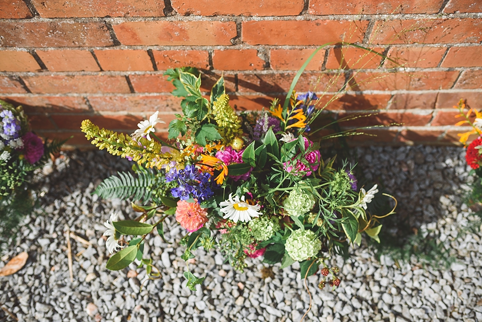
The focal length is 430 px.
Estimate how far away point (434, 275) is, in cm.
88.1
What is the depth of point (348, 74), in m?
0.85
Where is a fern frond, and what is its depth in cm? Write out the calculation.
Location: (127, 186)
Edges: (94, 191), (154, 182)
Size in the image = √((154 − 94)² + (191 − 182)²) = 61 px
Real size ≈ 12.4 cm
Distance = focal length × real size ÷ size in the image = 430 × 12.4 ÷ 61 = 87.4 cm
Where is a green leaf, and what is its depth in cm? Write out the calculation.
Location: (132, 227)
Edges: (114, 225), (152, 229)
Size in the image = √((152 − 114)² + (229 − 225)²) = 38 px
Real size ≈ 6.9 cm
Distance = focal length × real size ÷ size in the image = 430 × 6.9 ÷ 38 = 78.1 cm
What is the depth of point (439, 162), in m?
1.01
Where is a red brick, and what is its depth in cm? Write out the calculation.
Location: (175, 33)
Edges: (116, 33), (236, 33)
Size in the image = 236 − 116 = 120 px
Real size ≈ 21.7 cm
Distance = focal length × real size ÷ size in the image = 430 × 21.7 ÷ 120 = 77.8 cm
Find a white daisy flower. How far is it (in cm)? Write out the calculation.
Location: (239, 209)
Edges: (219, 204), (261, 214)
Size in the image = √((261 − 219)² + (214 − 204)²) = 43 px
Real size ≈ 7.1 cm
Distance = focal length × real size ÷ size in the image = 430 × 7.1 ÷ 43 = 71.0 cm
